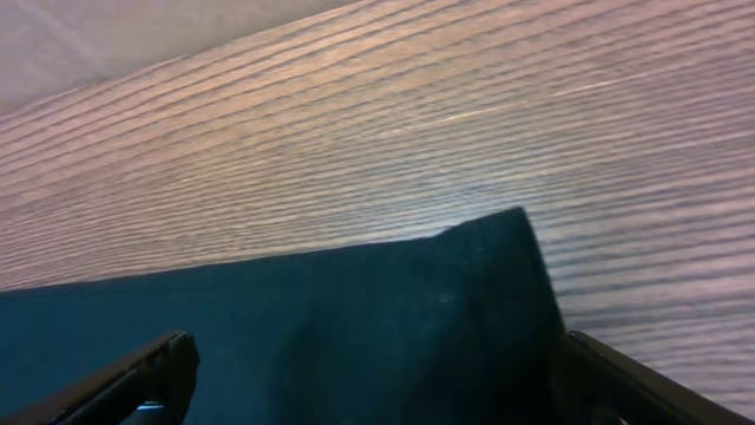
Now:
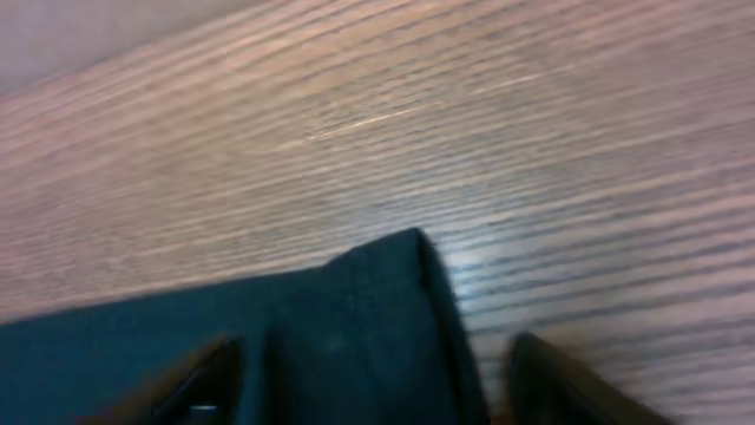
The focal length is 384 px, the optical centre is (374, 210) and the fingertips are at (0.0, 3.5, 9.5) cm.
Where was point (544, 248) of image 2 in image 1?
[618, 228]
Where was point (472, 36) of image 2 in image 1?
[554, 43]
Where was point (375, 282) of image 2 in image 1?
[489, 249]
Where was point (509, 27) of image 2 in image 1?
[587, 37]
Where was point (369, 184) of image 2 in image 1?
[464, 170]
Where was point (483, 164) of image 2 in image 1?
[564, 157]
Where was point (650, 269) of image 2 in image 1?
[709, 248]
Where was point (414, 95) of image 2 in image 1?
[502, 94]
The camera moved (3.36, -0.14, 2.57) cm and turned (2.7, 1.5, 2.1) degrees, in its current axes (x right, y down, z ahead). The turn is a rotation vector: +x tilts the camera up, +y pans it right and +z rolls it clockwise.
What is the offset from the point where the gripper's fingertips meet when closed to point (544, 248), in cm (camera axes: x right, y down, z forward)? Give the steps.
Same point in image 1: (618, 228)
Lens distortion: small
Without the rotation = (618, 228) rotated by (-2.7, -1.5, -2.1) degrees = (606, 237)
Parallax in x = 606 − 544 = 62 px
Pixels from centre = 606 − 374 = 232 px
Depth = (focal length × move right − pixels from centre × move ahead) / parallax = (384 × 3.36 − 232 × 2.57) / 62 = (1290.24 − 596.24) / 62 = 694 / 62 = 11.2 cm
Right of the camera = (x − centre x) × depth / focal length = (544 − 374) × 11.2 / 384 = 5.0 cm
Down from the camera = (y − centre y) × depth / focal length = (248 − 210) × 11.2 / 384 = 1.1 cm
From the fingertips = (right, down, depth) − fingertips = (5.0, 1.1, 11.2) − (0.0, 3.5, 9.5) = (5.0, -2.4, 1.7) cm
If I closed now, would that point be between the fingertips? no
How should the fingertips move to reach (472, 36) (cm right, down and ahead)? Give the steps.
Same point in image 1: (554, 43)
Lens distortion: small
Without the rotation = (554, 43) rotated by (-2.7, -1.5, -2.1) degrees = (533, 60)
Parallax in x = 533 − 472 = 61 px
Pixels from centre = 533 − 374 = 159 px
Depth = (focal length × move right − pixels from centre × move ahead) / parallax = (384 × 3.36 − 159 × 2.57) / 61 = (1290.24 − 408.63) / 61 = 881.61 / 61 = 14.5 cm
Right of the camera = (x − centre x) × depth / focal length = (472 − 374) × 14.5 / 384 = 3.7 cm
Down from the camera = (y − centre y) × depth / focal length = (36 − 210) × 14.5 / 384 = -6.6 cm
From the fingertips = (right, down, depth) − fingertips = (3.7, -6.6, 14.5) − (0.0, 3.5, 9.5) = (3.7, -10.1, 5.0) cm
If I closed now, would that point be between the fingertips? no
